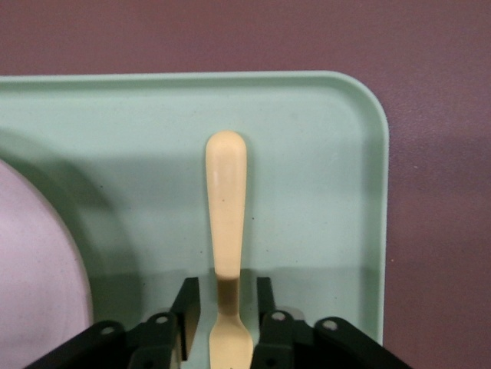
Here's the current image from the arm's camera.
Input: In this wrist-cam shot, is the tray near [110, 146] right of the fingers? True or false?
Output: False.
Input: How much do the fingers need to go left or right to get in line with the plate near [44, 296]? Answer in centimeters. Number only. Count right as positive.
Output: -10.5
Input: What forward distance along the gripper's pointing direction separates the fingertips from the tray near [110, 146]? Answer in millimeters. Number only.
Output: 9
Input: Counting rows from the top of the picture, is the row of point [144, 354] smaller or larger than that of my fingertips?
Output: Larger.
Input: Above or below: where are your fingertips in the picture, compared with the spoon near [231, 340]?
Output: Above.
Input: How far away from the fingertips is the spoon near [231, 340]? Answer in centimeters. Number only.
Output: 2.4
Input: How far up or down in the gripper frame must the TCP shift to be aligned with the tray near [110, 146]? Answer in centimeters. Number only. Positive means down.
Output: -8.1
